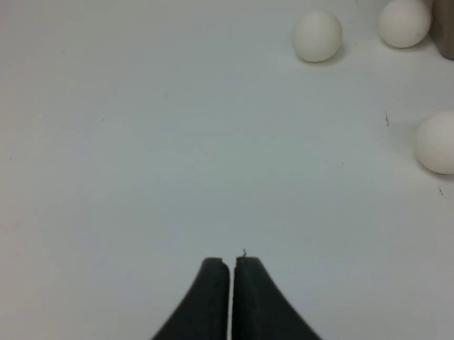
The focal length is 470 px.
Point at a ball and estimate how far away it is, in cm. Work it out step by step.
Pixel: (451, 141)
Edge pixels: (450, 109), (450, 173)
Span in the image = 173 - 109 = 64 px
Real span ~ 3.8 cm
Depth = focal length * real span / span in the image = 470 * 3.8 / 64 = 27.9 cm
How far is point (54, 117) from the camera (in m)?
0.342
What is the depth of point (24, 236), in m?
0.268
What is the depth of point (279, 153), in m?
0.310
